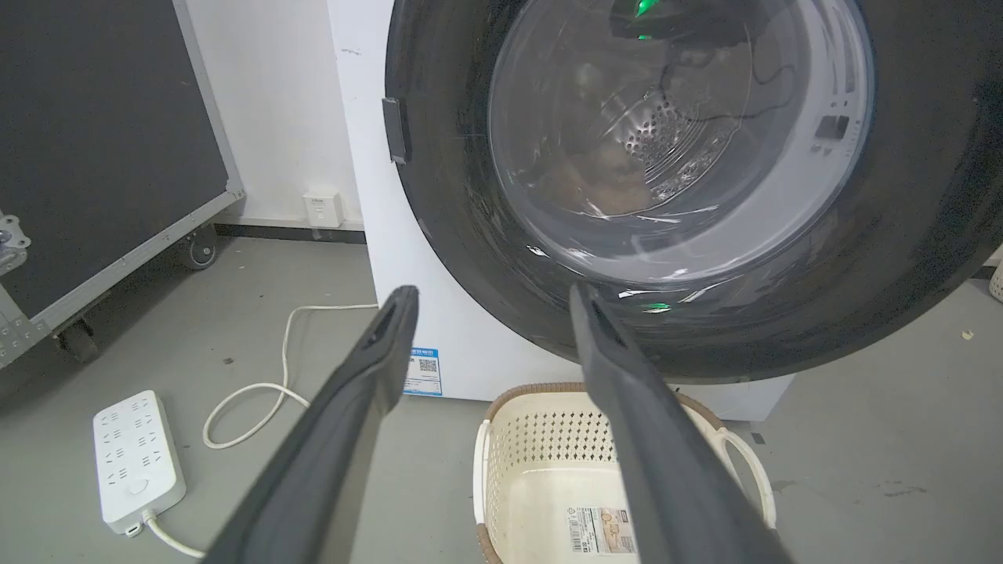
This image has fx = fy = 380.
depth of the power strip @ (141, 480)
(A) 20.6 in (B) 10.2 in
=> (A) 20.6 in
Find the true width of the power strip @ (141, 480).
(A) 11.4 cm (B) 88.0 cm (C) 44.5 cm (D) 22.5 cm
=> (A) 11.4 cm
